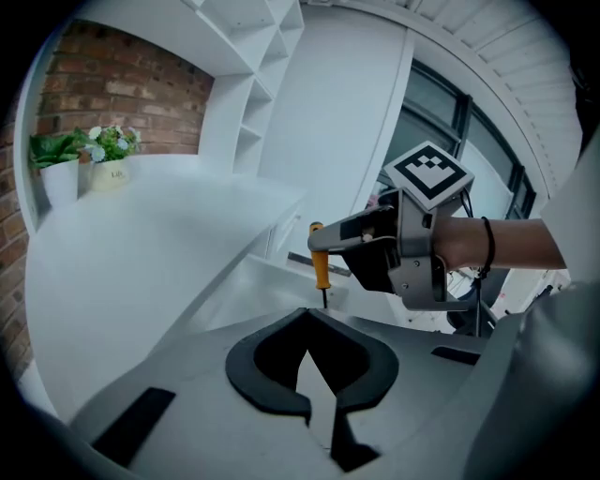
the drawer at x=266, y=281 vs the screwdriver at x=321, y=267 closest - The screwdriver
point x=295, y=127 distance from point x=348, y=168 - 51.9cm
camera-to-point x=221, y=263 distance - 13.9cm
